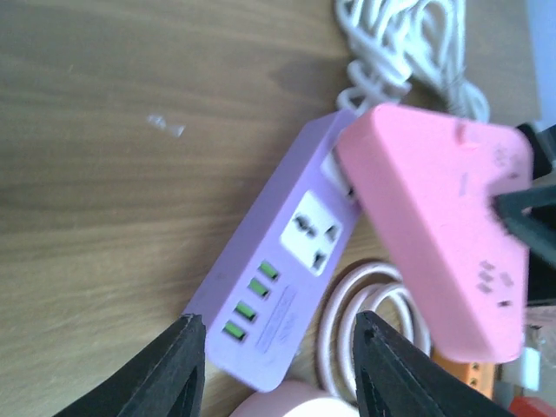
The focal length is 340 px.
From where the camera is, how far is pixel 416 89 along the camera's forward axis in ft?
1.036

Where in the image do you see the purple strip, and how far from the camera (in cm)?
[278, 277], 15.9 cm

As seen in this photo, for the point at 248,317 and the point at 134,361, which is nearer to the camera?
the point at 134,361

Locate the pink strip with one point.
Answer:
[443, 234]

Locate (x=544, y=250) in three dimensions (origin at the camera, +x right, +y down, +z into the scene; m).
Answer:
(0.139, 0.020, 0.175)

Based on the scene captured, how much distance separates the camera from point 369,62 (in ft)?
0.804

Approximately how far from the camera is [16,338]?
4.95 inches

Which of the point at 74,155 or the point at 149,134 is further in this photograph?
the point at 149,134

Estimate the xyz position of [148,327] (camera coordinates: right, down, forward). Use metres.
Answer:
(-0.059, 0.052, 0.154)

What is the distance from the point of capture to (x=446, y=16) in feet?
0.892

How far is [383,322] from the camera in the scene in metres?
0.084

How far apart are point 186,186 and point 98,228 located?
0.045 m

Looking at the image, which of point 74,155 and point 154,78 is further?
point 154,78

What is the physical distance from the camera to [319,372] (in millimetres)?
211

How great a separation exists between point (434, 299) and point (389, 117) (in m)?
0.089

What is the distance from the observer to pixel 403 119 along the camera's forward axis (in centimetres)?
16.8

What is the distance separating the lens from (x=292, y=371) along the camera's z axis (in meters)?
0.202

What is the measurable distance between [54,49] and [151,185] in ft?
0.222

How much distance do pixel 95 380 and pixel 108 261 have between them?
4.9 centimetres
